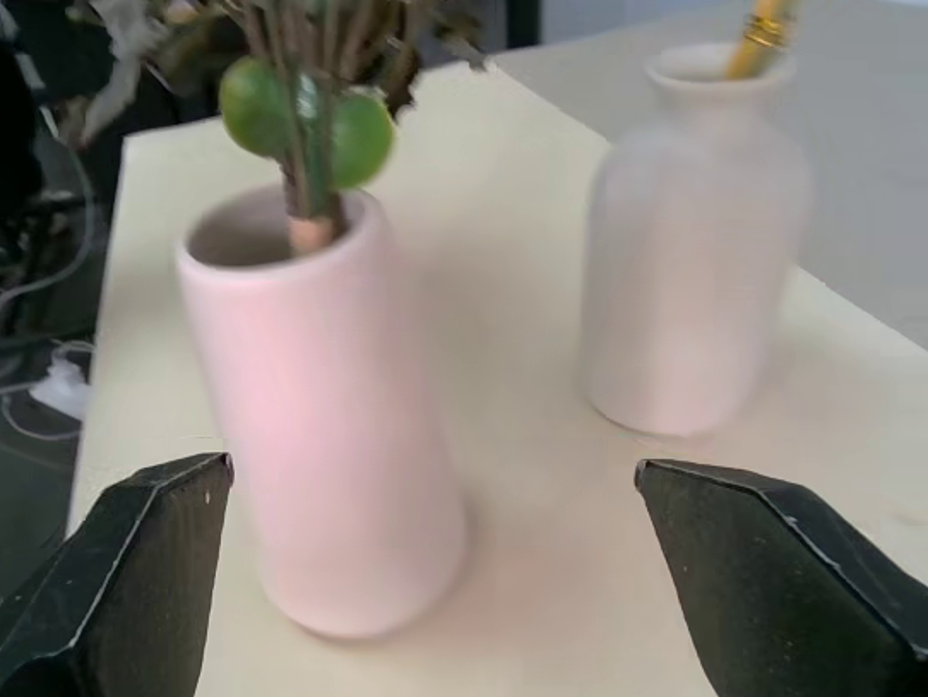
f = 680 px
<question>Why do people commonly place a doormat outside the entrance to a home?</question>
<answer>It allows people to wipe dirt and moisture from their shoes before entering.</answer>
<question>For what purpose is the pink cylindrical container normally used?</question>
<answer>Holding flowers or stems</answer>
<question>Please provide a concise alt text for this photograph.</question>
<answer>Two pale vases holding stems stand on a cream-coloured surface in front of a dark gripper.</answer>
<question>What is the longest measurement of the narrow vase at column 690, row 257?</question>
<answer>about 13.3 cm</answer>
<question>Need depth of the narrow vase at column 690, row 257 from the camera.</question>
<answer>about 23.7 cm</answer>
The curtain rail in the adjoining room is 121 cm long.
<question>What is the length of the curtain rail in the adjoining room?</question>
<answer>121 cm</answer>
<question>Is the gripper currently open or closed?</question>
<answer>Open</answer>
